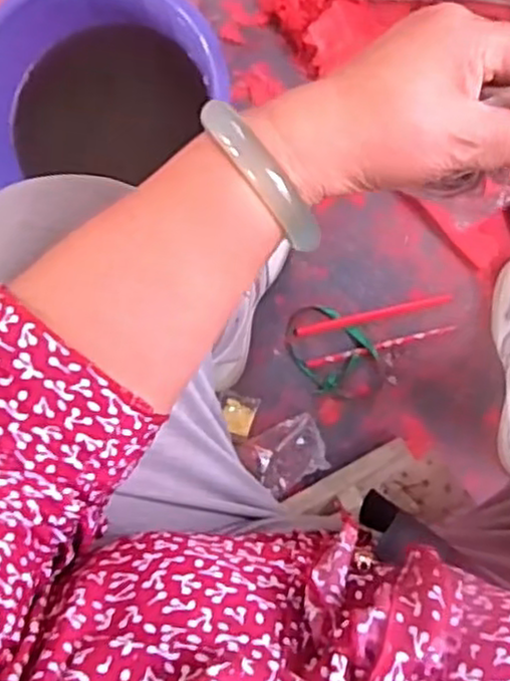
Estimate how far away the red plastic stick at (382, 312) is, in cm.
82.2
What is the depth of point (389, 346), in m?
0.816
